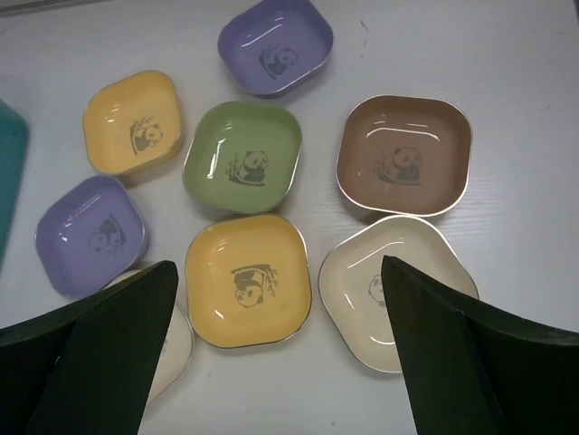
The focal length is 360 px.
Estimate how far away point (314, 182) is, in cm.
44.8
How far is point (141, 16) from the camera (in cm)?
57.6
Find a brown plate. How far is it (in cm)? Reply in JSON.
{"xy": [404, 149], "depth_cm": 43.4}
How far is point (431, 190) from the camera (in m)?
0.416
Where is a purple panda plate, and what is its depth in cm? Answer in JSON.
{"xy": [91, 233], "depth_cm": 48.8}
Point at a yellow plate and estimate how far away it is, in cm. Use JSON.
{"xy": [246, 263], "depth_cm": 43.5}
